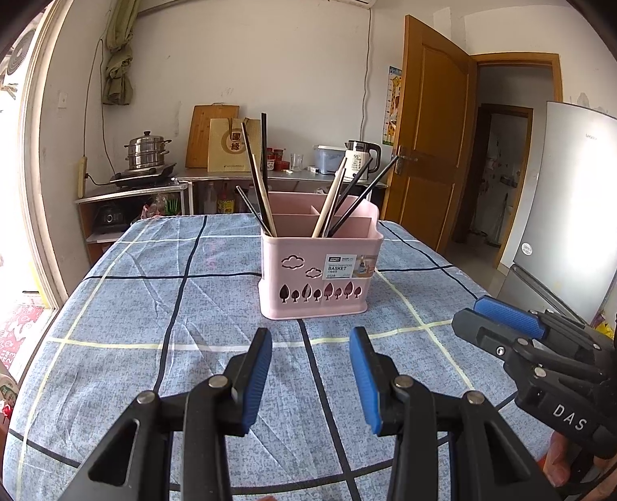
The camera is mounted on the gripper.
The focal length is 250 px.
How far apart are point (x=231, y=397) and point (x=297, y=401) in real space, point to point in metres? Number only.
0.155
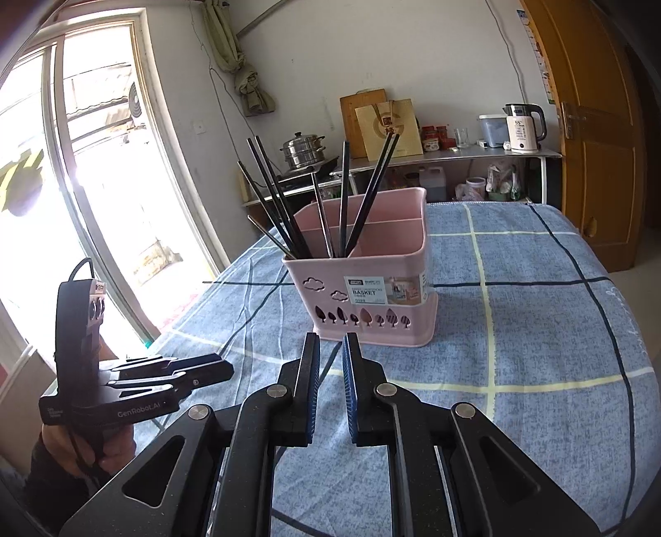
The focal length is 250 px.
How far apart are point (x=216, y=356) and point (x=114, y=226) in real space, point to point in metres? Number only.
3.596
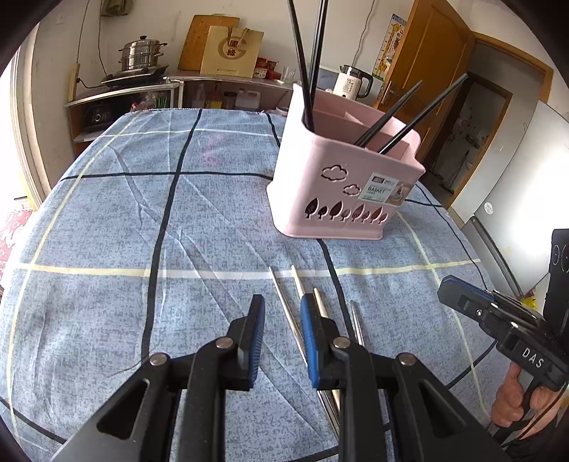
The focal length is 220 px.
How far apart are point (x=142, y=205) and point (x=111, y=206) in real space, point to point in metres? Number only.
0.042
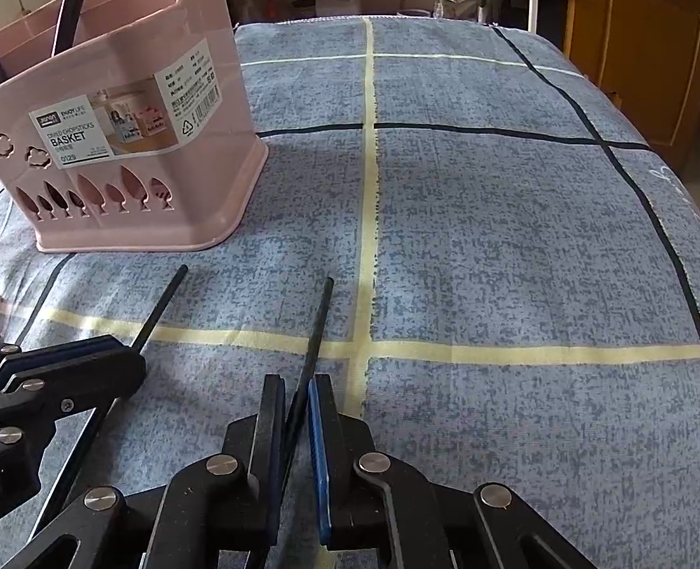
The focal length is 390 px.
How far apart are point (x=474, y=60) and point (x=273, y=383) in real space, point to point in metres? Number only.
0.343
